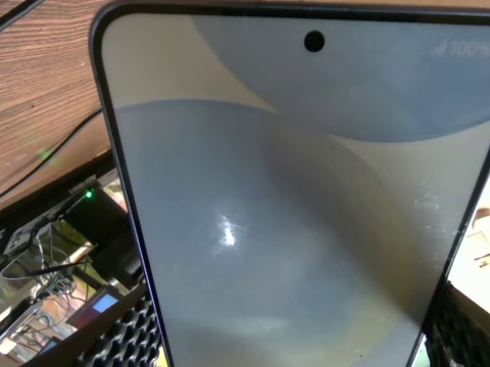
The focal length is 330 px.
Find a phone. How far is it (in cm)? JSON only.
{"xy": [309, 117], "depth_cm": 6.4}
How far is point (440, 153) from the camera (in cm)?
6.5
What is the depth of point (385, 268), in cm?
7.9
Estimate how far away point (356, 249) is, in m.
0.077
